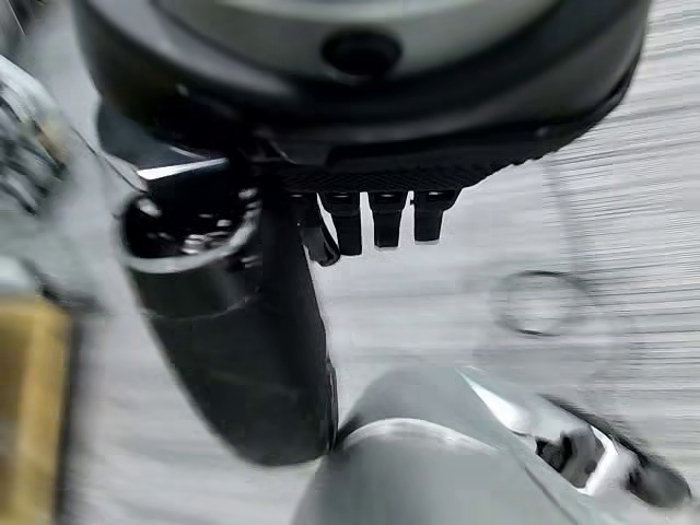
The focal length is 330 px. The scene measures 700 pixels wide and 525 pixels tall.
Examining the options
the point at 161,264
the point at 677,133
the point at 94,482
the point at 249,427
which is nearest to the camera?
the point at 161,264

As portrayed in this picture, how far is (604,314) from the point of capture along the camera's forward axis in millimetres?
527

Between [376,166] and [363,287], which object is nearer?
[376,166]

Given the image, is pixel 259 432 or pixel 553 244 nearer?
pixel 259 432

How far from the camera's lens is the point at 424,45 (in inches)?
1.62

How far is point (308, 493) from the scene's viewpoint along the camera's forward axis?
0.09 m

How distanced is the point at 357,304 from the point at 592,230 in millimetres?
431

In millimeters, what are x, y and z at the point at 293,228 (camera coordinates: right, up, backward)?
(-11, 9, -66)

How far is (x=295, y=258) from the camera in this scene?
66 mm

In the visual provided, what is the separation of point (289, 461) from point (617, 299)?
623 mm

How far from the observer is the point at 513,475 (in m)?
0.11

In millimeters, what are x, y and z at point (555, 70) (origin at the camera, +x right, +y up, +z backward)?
(27, 26, -43)

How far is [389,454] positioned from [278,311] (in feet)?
0.21

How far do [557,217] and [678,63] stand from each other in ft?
1.15

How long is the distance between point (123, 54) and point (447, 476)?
0.405ft

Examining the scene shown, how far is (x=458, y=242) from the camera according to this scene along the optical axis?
24.93 inches

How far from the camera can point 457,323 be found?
0.60 metres

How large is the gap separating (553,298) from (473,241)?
0.16 metres

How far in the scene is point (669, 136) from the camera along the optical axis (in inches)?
21.72

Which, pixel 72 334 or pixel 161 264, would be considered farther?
pixel 72 334

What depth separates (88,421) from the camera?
0.87m

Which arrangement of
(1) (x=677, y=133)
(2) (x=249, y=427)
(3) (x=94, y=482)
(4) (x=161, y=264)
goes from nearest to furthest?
(4) (x=161, y=264)
(2) (x=249, y=427)
(1) (x=677, y=133)
(3) (x=94, y=482)

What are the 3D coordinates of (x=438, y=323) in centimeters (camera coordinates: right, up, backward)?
(16.6, -9.2, -60.7)
